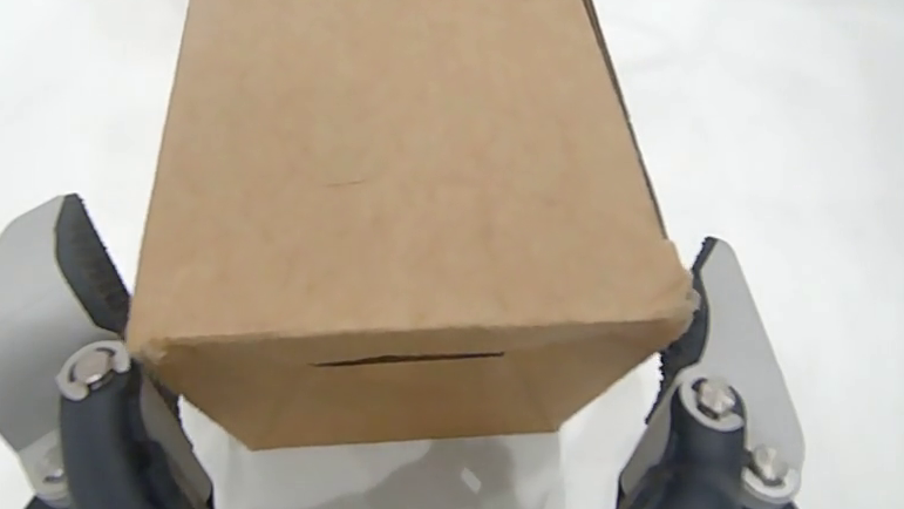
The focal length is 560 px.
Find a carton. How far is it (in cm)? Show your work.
Location: (399, 176)
Opposite edges: (147, 212), (655, 201)
Apparent size = √((655 − 147)² + (212 − 201)²) = 508 px
True size ≈ 8.1 cm
Distance from the camera = focal length × true size ÷ apparent size = 560 × 8.1 ÷ 508 = 8.9 cm
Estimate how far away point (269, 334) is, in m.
0.077
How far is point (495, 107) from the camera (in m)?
0.102
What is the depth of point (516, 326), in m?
0.078
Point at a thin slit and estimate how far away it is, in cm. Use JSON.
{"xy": [410, 359], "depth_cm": 8.5}
